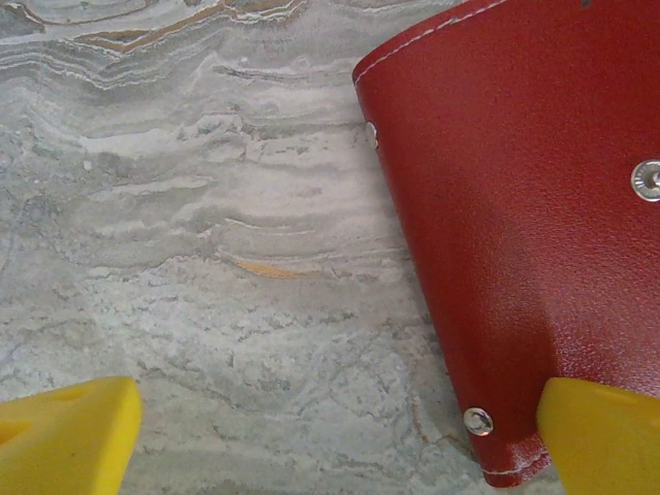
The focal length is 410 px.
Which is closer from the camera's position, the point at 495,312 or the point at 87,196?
the point at 495,312

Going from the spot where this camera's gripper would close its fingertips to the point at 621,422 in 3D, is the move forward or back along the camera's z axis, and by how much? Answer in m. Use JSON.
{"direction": "back", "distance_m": 0.024}

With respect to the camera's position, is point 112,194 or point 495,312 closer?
point 495,312

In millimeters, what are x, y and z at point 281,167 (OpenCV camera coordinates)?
(-15, -22, 111)

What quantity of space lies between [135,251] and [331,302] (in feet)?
0.180

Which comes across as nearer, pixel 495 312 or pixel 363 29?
pixel 495 312

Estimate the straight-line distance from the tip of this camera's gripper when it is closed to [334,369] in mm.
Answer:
12

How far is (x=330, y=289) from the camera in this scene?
0.107 metres

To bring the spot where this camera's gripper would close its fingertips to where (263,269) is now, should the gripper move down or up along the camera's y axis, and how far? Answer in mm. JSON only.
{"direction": "up", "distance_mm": 29}

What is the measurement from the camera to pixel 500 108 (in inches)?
3.71

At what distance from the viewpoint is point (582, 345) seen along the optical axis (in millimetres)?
88

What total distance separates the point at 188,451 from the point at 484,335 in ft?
0.258

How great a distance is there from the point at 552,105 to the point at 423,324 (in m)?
0.061

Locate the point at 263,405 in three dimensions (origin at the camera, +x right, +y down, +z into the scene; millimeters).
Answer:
(-18, 40, 103)

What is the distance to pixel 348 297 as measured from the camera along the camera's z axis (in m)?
0.106

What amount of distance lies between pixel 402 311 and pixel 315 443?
40 mm

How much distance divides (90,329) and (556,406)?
116mm

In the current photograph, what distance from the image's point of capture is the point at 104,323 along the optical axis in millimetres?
107

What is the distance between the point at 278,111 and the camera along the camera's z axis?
0.114m

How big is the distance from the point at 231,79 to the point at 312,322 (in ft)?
0.237

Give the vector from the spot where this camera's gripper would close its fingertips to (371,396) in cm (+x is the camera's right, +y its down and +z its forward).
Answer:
(0.8, 0.3, 1.0)

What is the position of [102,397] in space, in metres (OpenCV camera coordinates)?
(-0.046, 0.030, 0.080)

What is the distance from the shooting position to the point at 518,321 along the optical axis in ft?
0.296

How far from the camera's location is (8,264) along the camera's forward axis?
0.109 meters

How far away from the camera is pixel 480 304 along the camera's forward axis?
0.301ft
